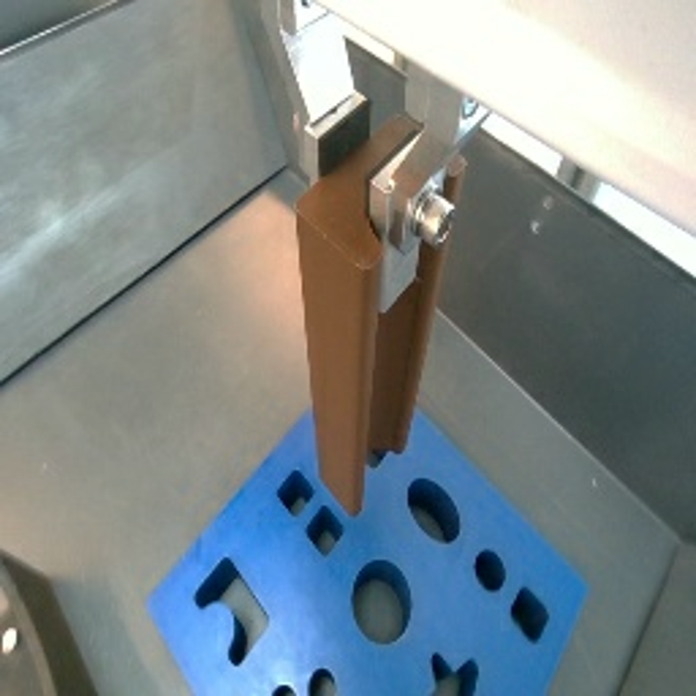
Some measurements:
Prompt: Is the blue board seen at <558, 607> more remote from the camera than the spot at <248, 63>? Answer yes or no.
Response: No.

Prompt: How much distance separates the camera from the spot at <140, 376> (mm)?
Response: It's 441 millimetres away.

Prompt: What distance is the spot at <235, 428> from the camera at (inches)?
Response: The depth is 16.4 inches.

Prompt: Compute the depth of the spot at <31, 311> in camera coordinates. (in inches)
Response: It's 17.3 inches away.

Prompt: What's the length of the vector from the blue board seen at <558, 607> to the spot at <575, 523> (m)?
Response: Estimated: 0.097 metres.

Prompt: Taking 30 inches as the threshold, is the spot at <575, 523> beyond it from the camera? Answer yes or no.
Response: No.

